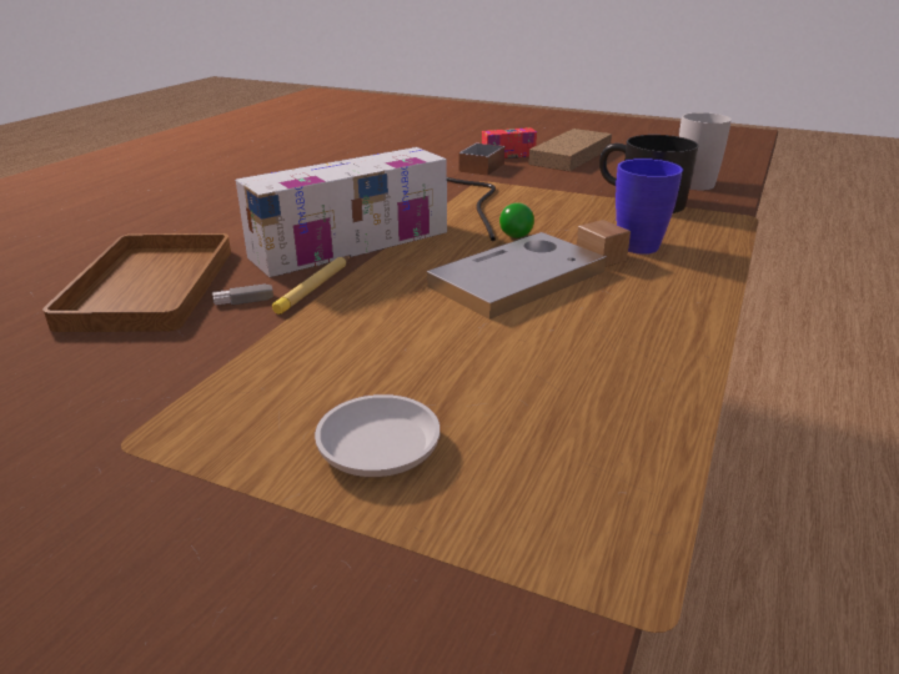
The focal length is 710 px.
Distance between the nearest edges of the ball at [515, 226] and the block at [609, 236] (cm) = 6
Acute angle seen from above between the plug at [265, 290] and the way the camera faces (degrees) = 72
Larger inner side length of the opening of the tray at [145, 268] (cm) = 18
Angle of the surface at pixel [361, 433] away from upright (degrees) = 90
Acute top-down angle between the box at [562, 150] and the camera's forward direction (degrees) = 33
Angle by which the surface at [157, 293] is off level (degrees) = 0
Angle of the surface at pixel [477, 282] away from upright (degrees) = 90
